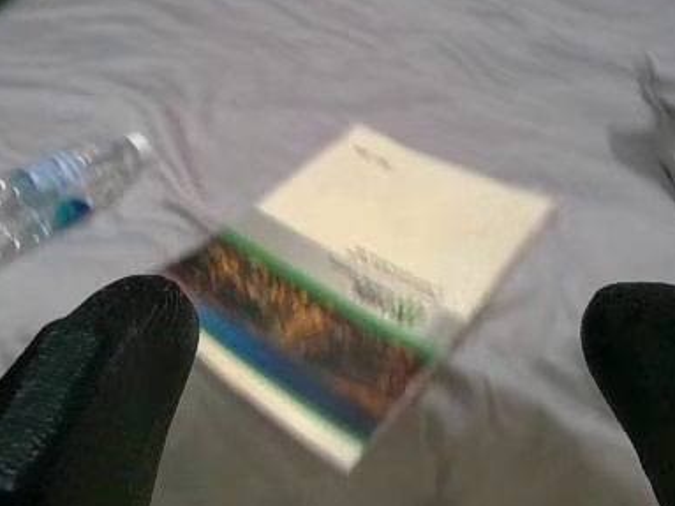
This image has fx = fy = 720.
- For this image, is the book located at x=358, y=282 less than 30cm away from the camera?
= no
- ok so the spot at x=508, y=164 and the spot at x=615, y=247, which one is further away from the camera in this shot
= spot at x=508, y=164
- how far away is the spot at x=473, y=462 from the camera in this shot
(in centimetres)
= 52.0
- Which object lies further away from the lens, the spot at x=513, y=32 or the spot at x=252, y=260?
= spot at x=513, y=32
- Length of the straight line joining the book located at x=358, y=282 and the spot at x=363, y=404 (centimetres)?
= 10.5
- What's the depth to the spot at x=300, y=427 (centimetres)?
= 45.6
- What's the camera's distance to the spot at x=363, y=404 (centimetres)?
= 46.9
- Estimate how far the spot at x=513, y=32 lies from the spot at x=252, y=260 in the physical scene. (in centimetres)
= 49.9
